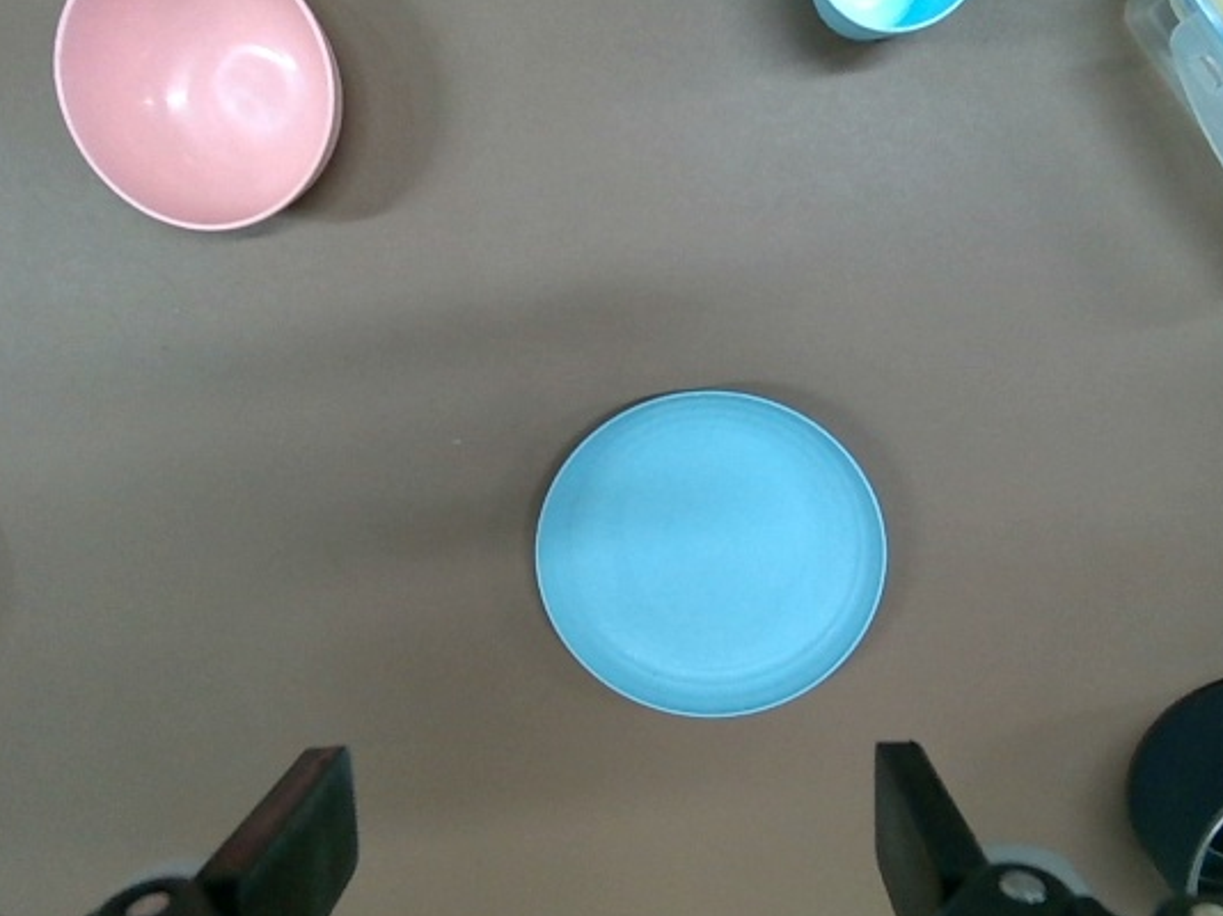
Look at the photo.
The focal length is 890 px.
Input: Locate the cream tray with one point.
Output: I can't spot any cream tray.
